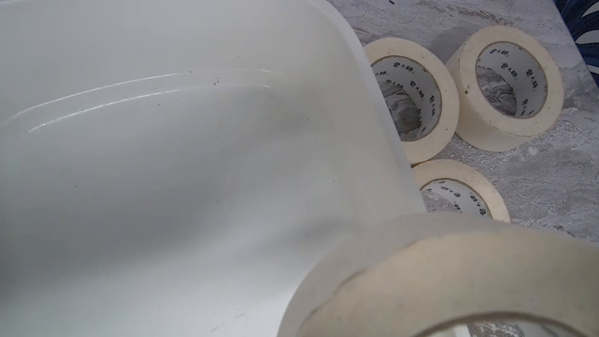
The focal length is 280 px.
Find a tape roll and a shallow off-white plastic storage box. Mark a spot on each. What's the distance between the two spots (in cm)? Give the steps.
Tape roll: pixel (408, 69), depth ≈ 27.4 cm
Shallow off-white plastic storage box: pixel (155, 138), depth ≈ 24.8 cm
Gap in the image plane ≈ 24.3 cm
Depth gap = 27.4 - 24.8 = 2.6 cm
Straight-line distance = sqrt(gap in the image plane^2 + depth gap^2) = sqrt(24.3^2 + 2.6^2) = 24.4 cm
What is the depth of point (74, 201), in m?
0.230
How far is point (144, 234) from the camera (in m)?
0.233
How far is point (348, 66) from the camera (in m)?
0.204
